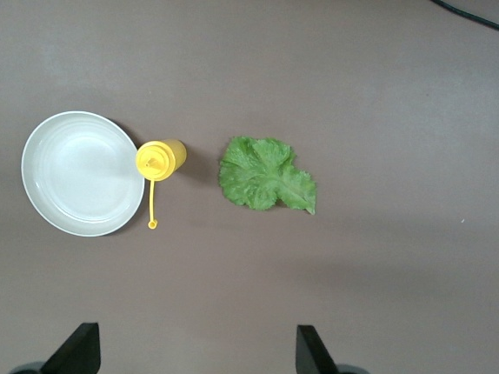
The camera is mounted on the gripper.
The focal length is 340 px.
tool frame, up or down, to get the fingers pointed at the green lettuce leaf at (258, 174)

Up.

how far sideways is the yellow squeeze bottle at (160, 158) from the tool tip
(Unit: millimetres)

59 mm to the left.

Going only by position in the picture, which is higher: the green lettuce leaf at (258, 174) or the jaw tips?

The green lettuce leaf at (258, 174).

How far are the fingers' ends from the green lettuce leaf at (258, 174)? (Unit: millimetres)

385 mm.

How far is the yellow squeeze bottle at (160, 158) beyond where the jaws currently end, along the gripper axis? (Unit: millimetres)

236 mm.

